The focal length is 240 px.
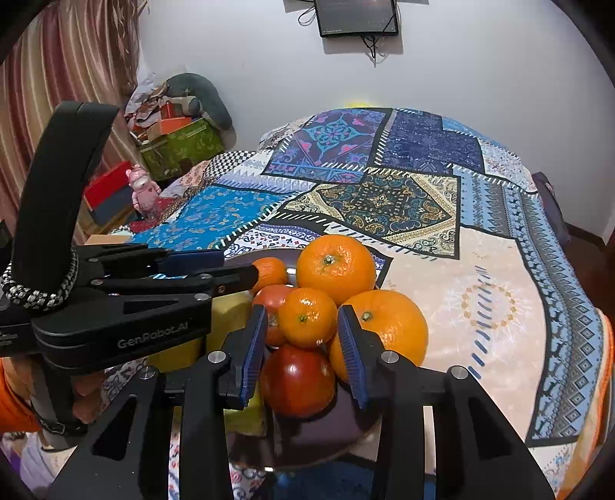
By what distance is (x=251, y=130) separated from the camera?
4.603ft

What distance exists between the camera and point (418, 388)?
6.0 centimetres

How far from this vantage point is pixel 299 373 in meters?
0.122

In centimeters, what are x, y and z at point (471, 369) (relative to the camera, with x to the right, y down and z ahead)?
(12.5, 8.3, 12.5)

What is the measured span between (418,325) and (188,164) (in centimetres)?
120.2

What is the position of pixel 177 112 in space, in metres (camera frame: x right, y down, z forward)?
(-0.788, -0.916, 1.161)

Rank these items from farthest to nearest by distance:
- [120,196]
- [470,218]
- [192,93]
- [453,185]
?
[192,93], [120,196], [453,185], [470,218]

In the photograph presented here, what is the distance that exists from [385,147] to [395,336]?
1.257 feet

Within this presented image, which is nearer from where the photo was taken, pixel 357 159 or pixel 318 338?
pixel 318 338

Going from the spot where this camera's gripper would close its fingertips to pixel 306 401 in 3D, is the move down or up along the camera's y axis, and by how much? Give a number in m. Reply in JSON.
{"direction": "down", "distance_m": 0.046}

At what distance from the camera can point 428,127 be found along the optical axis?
0.415 meters

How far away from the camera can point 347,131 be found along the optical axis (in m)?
0.437

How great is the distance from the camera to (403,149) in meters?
0.376

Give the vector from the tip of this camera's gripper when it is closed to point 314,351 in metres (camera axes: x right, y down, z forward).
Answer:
(0.007, 0.020, 0.003)

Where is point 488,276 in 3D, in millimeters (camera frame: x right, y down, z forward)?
(179, 20, 175)

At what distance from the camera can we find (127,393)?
5.1 cm

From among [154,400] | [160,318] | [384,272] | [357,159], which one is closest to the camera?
[154,400]

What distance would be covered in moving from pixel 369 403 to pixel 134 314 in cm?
8.7

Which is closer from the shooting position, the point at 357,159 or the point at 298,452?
the point at 298,452

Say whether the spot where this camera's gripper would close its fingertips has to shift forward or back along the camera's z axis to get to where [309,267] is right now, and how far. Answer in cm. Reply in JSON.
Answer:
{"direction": "forward", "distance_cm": 4.9}

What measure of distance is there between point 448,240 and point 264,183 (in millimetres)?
331

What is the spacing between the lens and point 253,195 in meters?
0.419

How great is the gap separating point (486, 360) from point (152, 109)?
1.915 m

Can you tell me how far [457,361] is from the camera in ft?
0.441

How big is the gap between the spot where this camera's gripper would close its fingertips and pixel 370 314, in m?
0.039

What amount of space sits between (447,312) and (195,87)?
167.0cm

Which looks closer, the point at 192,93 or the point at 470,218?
the point at 470,218
